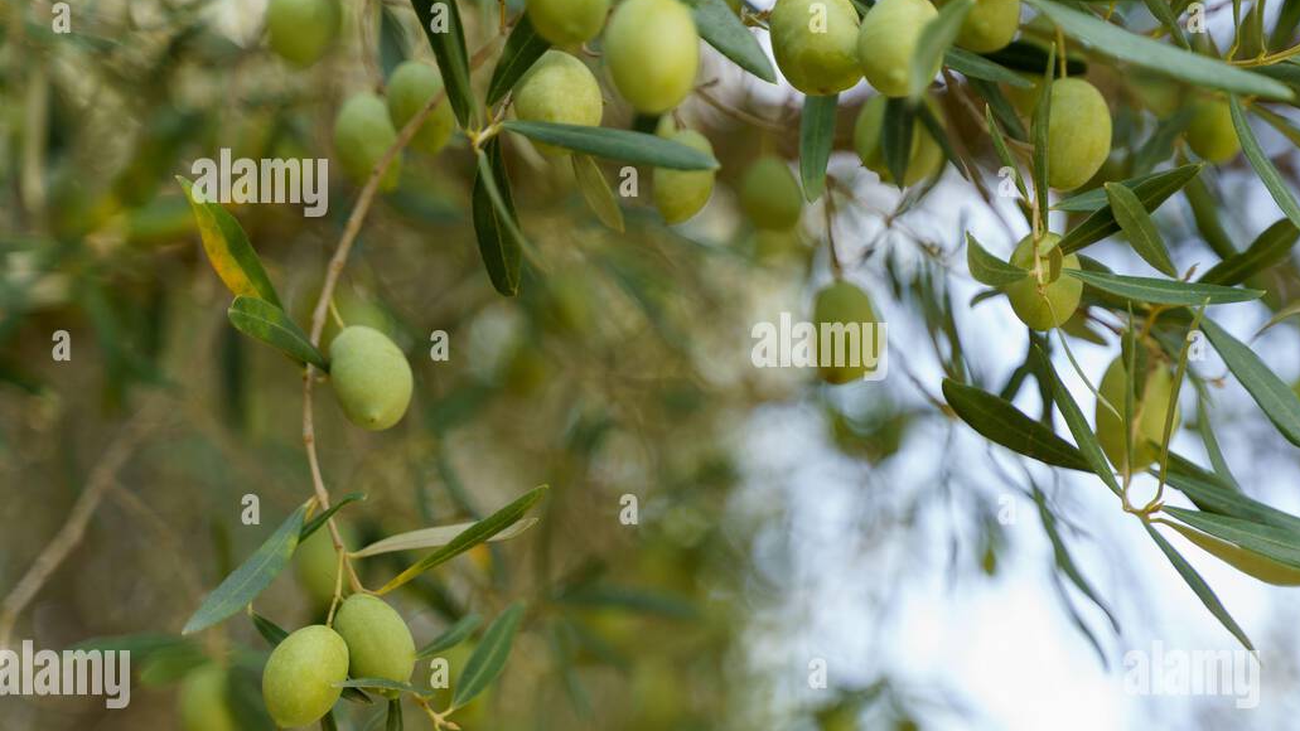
the olive leaf at (617,145) end-to-end length - 4.6 cm
the narrow green leaf at (1158,54) range from camera - 34.9 cm
